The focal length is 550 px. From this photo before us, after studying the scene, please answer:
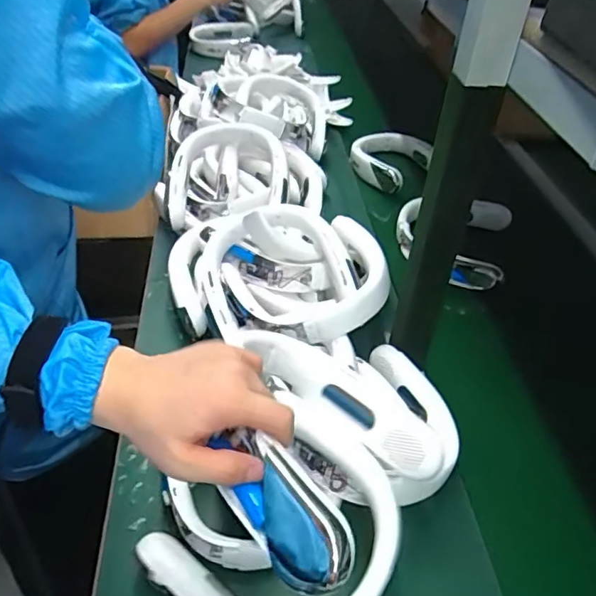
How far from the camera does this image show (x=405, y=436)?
0.506 metres

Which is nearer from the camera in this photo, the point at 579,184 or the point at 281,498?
the point at 281,498

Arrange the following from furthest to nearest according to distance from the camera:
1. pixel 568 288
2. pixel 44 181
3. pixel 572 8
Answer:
pixel 568 288 > pixel 44 181 > pixel 572 8

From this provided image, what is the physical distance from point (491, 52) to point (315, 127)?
2.070ft

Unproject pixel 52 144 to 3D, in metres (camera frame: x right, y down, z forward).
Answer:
(-0.196, -0.123, 0.445)

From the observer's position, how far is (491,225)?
1032 millimetres

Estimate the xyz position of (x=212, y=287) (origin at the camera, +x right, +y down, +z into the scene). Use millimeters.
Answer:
(-109, -13, 707)

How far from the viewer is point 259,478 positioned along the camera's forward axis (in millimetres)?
354

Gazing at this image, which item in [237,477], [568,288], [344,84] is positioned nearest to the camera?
[237,477]

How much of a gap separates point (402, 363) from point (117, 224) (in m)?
0.610

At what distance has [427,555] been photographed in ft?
1.802

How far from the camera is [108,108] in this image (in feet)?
1.515

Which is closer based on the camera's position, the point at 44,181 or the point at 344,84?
the point at 44,181

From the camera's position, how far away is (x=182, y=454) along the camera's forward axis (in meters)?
0.337

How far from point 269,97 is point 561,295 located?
0.748 meters

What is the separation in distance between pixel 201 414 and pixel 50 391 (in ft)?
0.298

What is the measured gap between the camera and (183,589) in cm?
49.8

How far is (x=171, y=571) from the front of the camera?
0.506 meters

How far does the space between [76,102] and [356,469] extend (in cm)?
39.2

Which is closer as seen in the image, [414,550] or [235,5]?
[414,550]

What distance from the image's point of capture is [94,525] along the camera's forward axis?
1.010 meters

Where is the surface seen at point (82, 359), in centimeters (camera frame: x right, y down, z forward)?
(-13.5, 3.8, 35.3)

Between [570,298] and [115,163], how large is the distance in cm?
80.3
